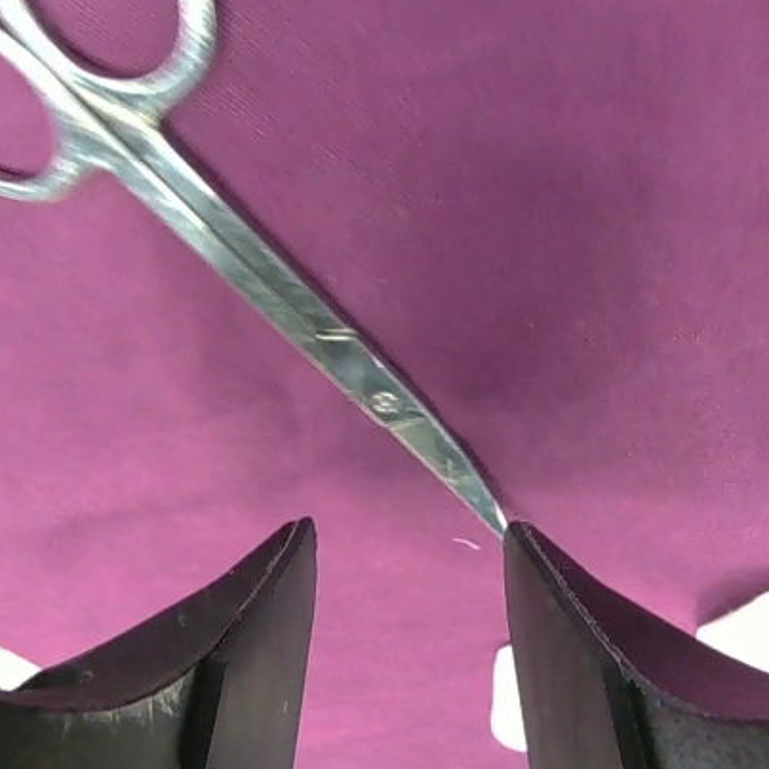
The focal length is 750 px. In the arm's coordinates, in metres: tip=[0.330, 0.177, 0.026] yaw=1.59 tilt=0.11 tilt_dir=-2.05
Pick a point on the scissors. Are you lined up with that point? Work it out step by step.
Scissors: pixel (105, 117)
Going straight down, the gripper lands at: (414, 484)
Gap right in the image: about -0.042 m
Gap up in the image: about 0.078 m
Image right, in the arm's axes = (cos(yaw), sin(yaw)) = (cos(1.59), sin(1.59)) = (-0.019, 1.000)
Image up, in the arm's axes = (-sin(yaw), cos(yaw)) = (-1.000, -0.019)
Move = gap right * image right + gap up * image up = -0.042 * (-0.019, 1.000) + 0.078 * (-1.000, -0.019) = (-0.077, -0.043) m
Goal = tip + move = (0.330, 0.177) + (-0.077, -0.043) = (0.253, 0.134) m
Length of the move = sqrt((-0.077)^2 + (-0.043)^2) = 0.088 m
Lined up (within 0.02 m)? 0.088 >= 0.02, so no
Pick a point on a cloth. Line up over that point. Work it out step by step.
Cloth: pixel (669, 231)
Going straight down, the gripper lands at: (414, 484)
Gap right in the image: about 0.037 m
Gap up in the image: about 0.064 m
Image right, in the arm's axes = (cos(yaw), sin(yaw)) = (cos(1.59), sin(1.59)) = (-0.019, 1.000)
Image up, in the arm's axes = (-sin(yaw), cos(yaw)) = (-1.000, -0.019)
Move = gap right * image right + gap up * image up = 0.037 * (-0.019, 1.000) + 0.064 * (-1.000, -0.019) = (-0.065, 0.036) m
Goal = tip + move = (0.330, 0.177) + (-0.065, 0.036) = (0.265, 0.213) m
Length of the move = sqrt((-0.065)^2 + 0.036^2) = 0.074 m
Already lined up (within 0.02 m)? 0.074 >= 0.02, so no
